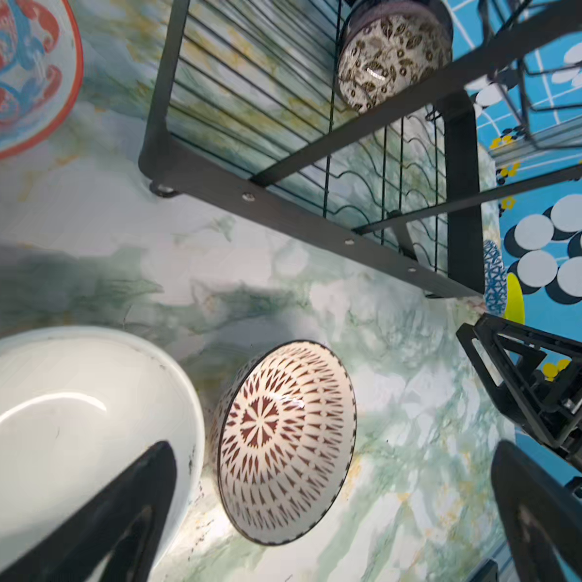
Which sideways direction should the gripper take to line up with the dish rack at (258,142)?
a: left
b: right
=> a
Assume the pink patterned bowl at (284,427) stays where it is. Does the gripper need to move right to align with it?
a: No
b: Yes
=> a
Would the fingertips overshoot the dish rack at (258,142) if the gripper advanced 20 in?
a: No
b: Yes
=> b
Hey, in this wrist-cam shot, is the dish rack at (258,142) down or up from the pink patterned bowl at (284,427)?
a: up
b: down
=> a
